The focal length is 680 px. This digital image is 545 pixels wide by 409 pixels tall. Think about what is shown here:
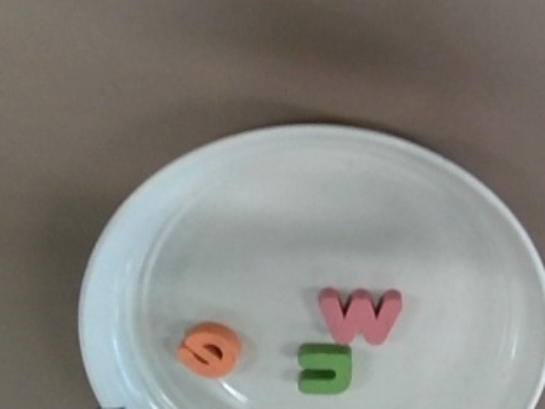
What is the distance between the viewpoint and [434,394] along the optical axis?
31.1 cm

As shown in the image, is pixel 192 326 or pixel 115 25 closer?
pixel 115 25

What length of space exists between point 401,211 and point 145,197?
4.02 inches

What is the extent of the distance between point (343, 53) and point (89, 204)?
127mm

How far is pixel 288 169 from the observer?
10.88 inches

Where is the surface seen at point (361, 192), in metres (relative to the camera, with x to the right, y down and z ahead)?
(0.037, -0.005, 0.277)

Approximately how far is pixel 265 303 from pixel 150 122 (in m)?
0.092

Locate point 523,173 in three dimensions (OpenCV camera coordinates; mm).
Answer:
(104, -13, 269)

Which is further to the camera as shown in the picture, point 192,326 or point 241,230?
point 192,326

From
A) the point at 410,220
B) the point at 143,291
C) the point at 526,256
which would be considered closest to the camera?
the point at 526,256

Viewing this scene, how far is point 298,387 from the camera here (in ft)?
1.019

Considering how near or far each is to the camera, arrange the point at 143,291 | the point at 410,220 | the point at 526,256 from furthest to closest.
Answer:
the point at 143,291 > the point at 410,220 > the point at 526,256

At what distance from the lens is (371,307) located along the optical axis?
29.0 cm

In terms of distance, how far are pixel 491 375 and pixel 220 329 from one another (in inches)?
4.87

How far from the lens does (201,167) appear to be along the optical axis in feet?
0.878

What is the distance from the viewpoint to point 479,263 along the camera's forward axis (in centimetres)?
27.9

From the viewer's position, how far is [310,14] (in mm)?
257

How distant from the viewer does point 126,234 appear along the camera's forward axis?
0.914 feet

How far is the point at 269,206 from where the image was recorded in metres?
0.285

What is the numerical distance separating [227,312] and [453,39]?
0.154 m

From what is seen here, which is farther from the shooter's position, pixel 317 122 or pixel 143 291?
pixel 143 291

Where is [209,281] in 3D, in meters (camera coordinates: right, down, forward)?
(-0.026, 0.033, 0.303)

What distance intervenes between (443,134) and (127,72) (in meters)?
0.128
